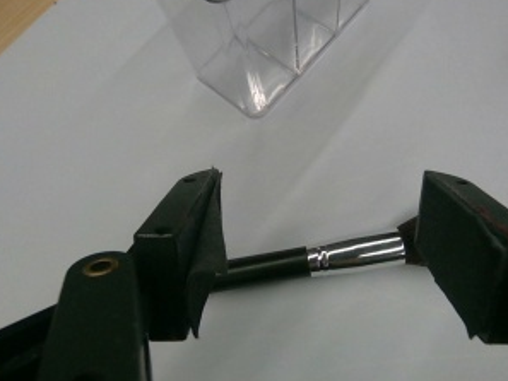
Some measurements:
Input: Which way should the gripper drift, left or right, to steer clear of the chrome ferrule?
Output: left
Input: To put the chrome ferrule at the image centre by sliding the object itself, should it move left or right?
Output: left
